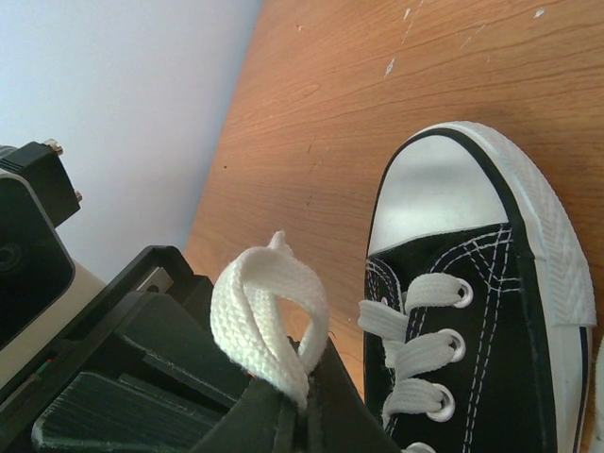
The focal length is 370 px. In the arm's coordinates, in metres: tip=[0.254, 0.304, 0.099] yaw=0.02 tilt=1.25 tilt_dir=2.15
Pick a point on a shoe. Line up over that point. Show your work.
Shoe: pixel (477, 320)
Going straight down, the gripper lands at: (406, 367)
Gap right in the picture ≈ 0.017 m
Gap up in the picture ≈ 0.013 m
Picture right, in the arm's axes = (cos(yaw), sin(yaw)) = (cos(0.02), sin(0.02)) = (1.000, 0.020)
Picture up, in the arm's axes = (-sin(yaw), cos(yaw)) = (-0.020, 1.000)
Move = gap right × picture right + gap up × picture up = 0.017 × (1.000, 0.020) + 0.013 × (-0.020, 1.000) = (0.017, 0.013) m
Target = tip + move = (0.254, 0.304) + (0.017, 0.013) = (0.271, 0.317) m
Length of the move = √(0.017² + 0.013²) = 0.021 m
Already lined up (within 0.02 m)? 0.021 ≥ 0.02, so no
